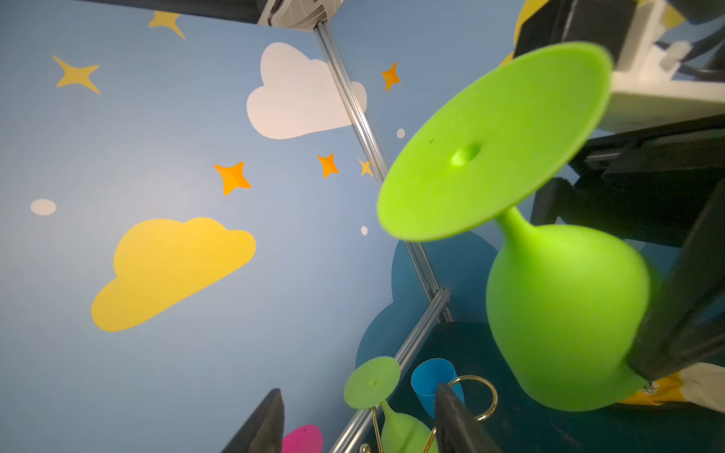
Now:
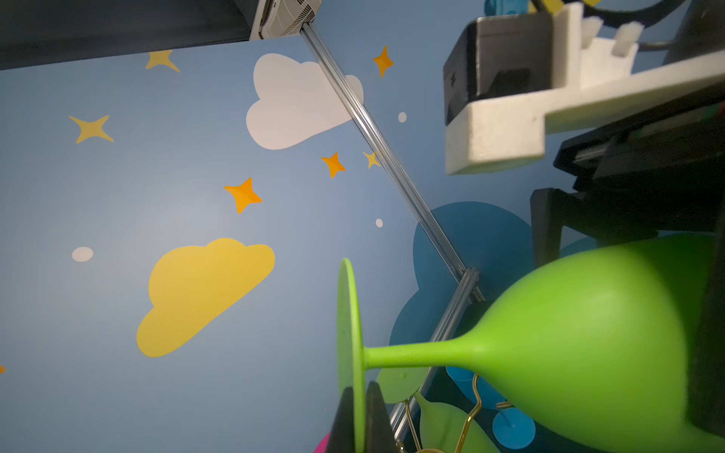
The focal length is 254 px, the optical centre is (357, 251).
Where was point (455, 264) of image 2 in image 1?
[430, 283]
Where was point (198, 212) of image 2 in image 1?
[182, 186]
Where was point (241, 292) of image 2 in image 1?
[214, 277]
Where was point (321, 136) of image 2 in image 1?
[319, 135]
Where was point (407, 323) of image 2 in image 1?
[377, 334]
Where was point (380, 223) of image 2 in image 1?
[364, 231]
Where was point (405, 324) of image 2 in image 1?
[375, 334]
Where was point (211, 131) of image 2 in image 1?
[208, 106]
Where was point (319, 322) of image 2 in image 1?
[290, 319]
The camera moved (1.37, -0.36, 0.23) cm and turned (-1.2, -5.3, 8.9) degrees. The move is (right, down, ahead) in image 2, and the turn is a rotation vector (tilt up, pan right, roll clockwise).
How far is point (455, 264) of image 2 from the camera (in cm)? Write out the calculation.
Same point in image 1: (430, 283)
Lens distortion: small
With the camera's turn undone = (430, 283) rotated by (1.2, 5.3, -8.9) degrees = (460, 265)
Parallax in x = 460 - 455 = 5 px, too small to triangulate
Depth ≈ 84.3 cm
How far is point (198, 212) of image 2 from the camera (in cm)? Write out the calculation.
Same point in image 1: (182, 186)
Lens distortion: small
With the camera's turn undone = (182, 186) rotated by (1.2, 5.3, -8.9) degrees = (206, 209)
Parallax in x = 206 - 198 = 8 px, too small to triangulate
Depth ≈ 46.3 cm
